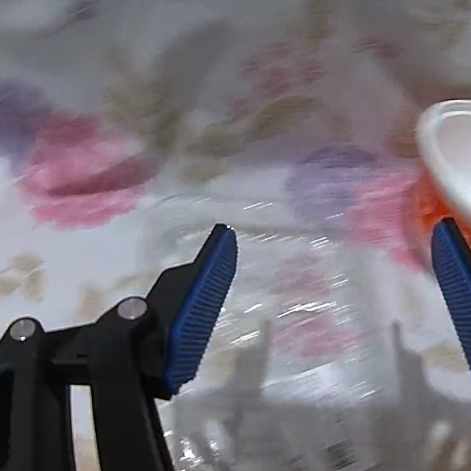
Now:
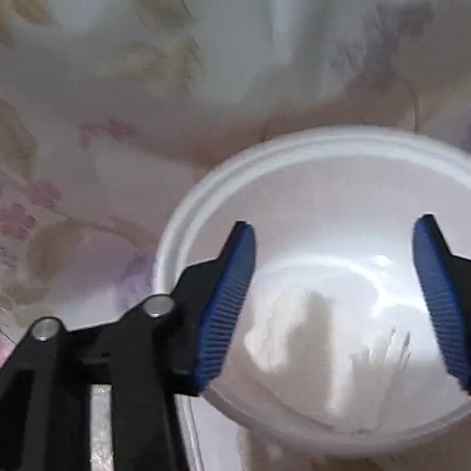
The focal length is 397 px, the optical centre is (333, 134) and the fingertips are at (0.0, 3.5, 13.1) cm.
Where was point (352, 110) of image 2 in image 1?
out of view
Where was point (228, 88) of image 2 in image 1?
[465, 57]
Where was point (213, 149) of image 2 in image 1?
[426, 90]
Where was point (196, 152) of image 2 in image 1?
[416, 87]
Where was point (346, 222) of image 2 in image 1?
out of view
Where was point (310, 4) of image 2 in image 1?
out of view
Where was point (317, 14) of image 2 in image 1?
out of view
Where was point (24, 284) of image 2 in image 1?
[229, 137]
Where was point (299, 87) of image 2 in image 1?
out of view
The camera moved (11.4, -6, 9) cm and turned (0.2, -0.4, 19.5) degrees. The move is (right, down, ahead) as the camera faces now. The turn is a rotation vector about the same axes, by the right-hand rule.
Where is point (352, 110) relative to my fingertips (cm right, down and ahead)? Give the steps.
Match in image 1: out of view, so can't triangulate
Depth by eye ≈ 19.9 cm
Right of the camera = (x - centre x) * depth / focal length = (352 - 333) * 19.9 / 397 = 1.0 cm
Down from the camera = (y - centre y) * depth / focal length = (110 - 134) * 19.9 / 397 = -1.2 cm
Offset = (right, down, depth) - fingertips = (1.0, -1.2, 19.9) - (0.0, 3.5, 13.1) = (1.0, -4.7, 6.8) cm
If I closed now, would that point be between the fingertips? no
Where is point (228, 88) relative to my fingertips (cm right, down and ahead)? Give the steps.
Match in image 1: (465, 57)
Lens distortion: small
With the camera's turn undone = (465, 57) rotated by (-0.2, 0.4, -19.5) degrees = (435, 18)
Disparity in x = 435 - 228 = 207 px
Pixels from centre = 435 - 333 = 102 px
Depth = (focal length * move right - pixels from centre * move ahead) / disparity = (397 * 11.4 - 102 * 9) / 207 = (4525.8 - 918) / 207 = 3607.8 / 207 = 17.4 cm
Right of the camera = (x - centre x) * depth / focal length = (228 - 333) * 17.4 / 397 = -4.6 cm
Down from the camera = (y - centre y) * depth / focal length = (88 - 134) * 17.4 / 397 = -2.0 cm
Offset = (right, down, depth) - fingertips = (-4.6, -2.0, 17.4) - (0.0, 3.5, 13.1) = (-4.6, -5.5, 4.3) cm
If I closed now, would that point be between the fingertips? no
